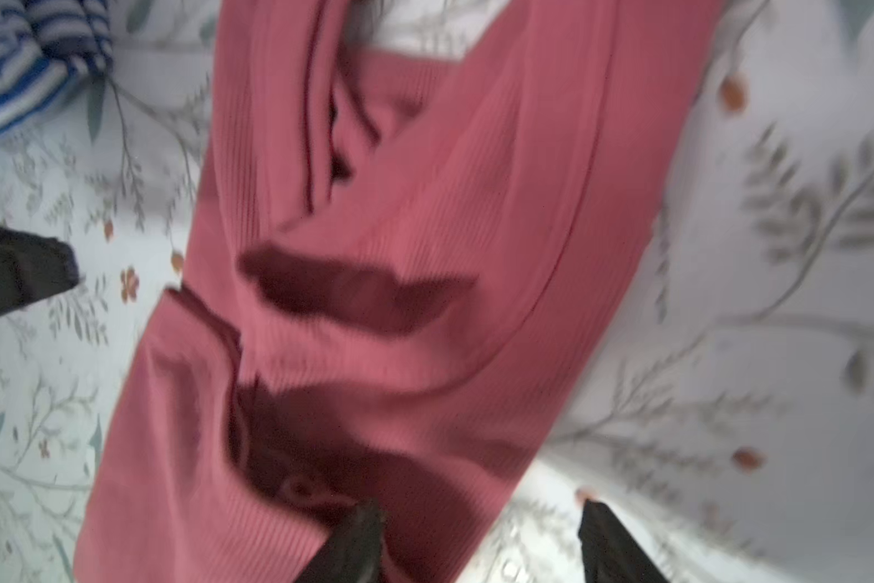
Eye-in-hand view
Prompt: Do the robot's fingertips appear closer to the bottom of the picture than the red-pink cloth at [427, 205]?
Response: Yes

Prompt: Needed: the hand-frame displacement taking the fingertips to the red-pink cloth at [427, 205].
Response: Left by 1.5 cm, up by 6.4 cm and forward by 5.3 cm

